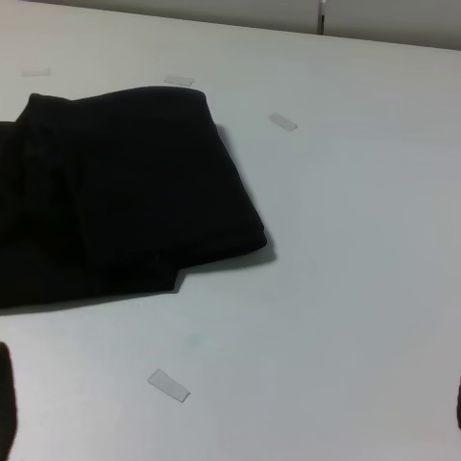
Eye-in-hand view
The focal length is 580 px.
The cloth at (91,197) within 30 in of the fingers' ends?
Yes.
